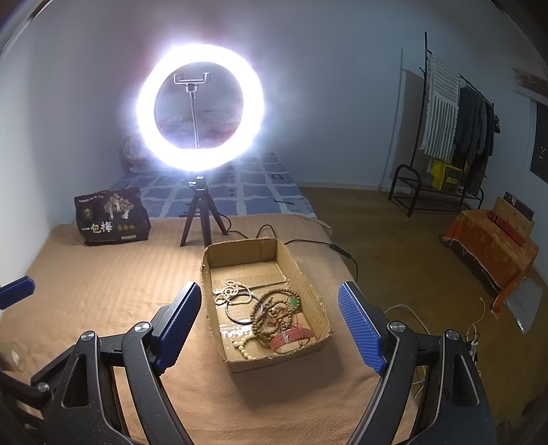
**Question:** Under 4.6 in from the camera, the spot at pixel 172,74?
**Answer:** No

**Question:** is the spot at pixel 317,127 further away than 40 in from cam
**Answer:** Yes

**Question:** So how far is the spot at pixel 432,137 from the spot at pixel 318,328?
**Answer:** The distance is about 72.2 in.

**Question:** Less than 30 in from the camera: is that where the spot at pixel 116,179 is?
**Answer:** No

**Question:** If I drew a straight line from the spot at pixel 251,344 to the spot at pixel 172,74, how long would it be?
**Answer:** Straight line: 19.9 in.

